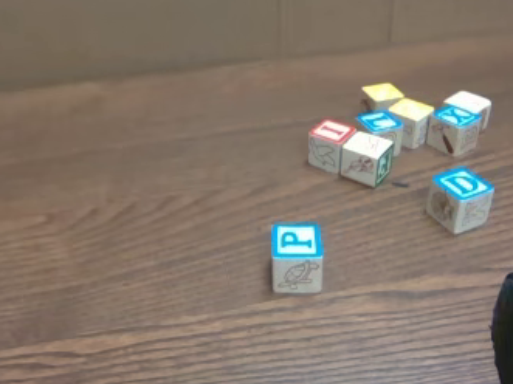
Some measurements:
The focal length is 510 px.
Q: If the image were flipped only top to bottom, which side of the cream-faced block seen at x=295, y=246 would the cream picture cube seen at x=461, y=192 be on, left or right?
A: Right.
Q: If you reflected this image in a mirror held along its side edge, would the reflection show the cream picture cube seen at x=461, y=192 to the right or left of the cream-faced block seen at x=295, y=246?
A: Left.
